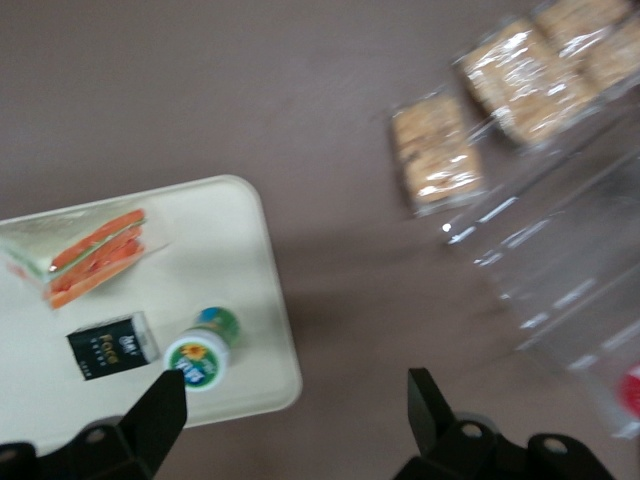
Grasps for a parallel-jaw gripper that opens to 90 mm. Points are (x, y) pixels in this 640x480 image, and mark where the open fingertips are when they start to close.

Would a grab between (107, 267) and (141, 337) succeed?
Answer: No

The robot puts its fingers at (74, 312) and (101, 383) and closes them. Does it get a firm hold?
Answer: Yes

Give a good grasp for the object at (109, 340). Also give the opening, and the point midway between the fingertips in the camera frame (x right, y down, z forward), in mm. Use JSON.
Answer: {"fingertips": [[105, 310], [129, 372]], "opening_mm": 75, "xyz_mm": [-226, 111, 417]}

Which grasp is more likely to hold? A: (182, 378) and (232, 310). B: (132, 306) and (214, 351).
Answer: A

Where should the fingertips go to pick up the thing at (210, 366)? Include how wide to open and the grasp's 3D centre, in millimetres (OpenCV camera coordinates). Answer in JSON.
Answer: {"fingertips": [[169, 322], [243, 367]], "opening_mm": 83, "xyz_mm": [-113, 100, 368]}

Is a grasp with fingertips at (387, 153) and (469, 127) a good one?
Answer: Yes

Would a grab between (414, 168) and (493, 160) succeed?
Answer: No

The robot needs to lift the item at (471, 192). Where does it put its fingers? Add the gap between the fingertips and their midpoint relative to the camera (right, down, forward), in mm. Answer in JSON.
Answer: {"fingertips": [[388, 160], [475, 143]], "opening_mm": 85, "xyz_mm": [104, -86, 371]}

